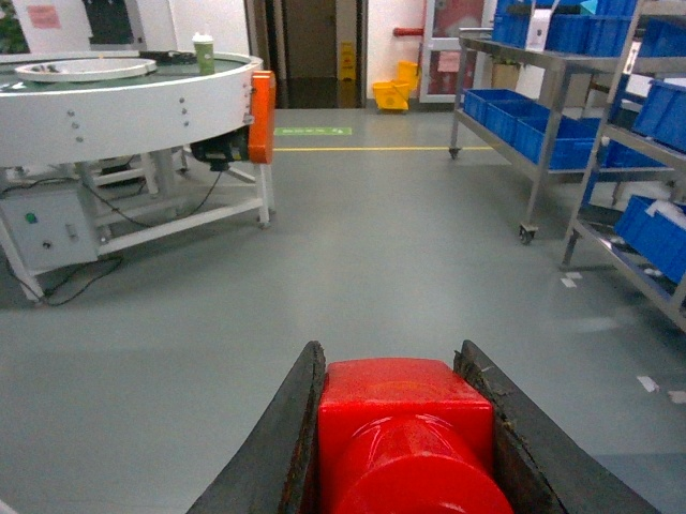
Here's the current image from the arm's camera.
Q: What's the camera depth reading for the red block near (405, 418), in centimeters?
A: 7.7 cm.
Q: Is the point at (540, 25) nearer the camera than the shelf near (557, 118), or is it the reverse?
A: The shelf near (557, 118).
Q: What's the camera depth reading for the point at (172, 115), in centimeters?
A: 167.1 cm.
Q: Which is at a greater distance from the camera, the point at (297, 464) or the point at (594, 47)?
A: The point at (594, 47).
Q: For this image, is the point at (535, 442) less than 4.6 cm away from the camera? Reply YES or NO.
A: NO.
